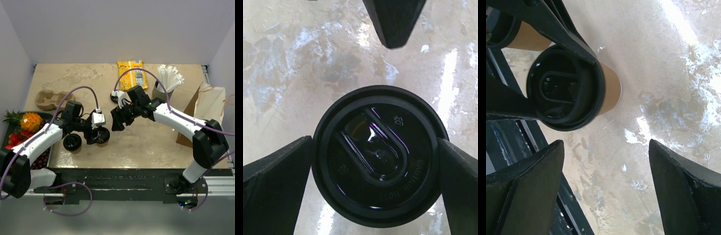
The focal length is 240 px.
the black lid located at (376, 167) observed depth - 14.2 centimeters
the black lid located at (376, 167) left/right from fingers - right: 0.2 centimeters
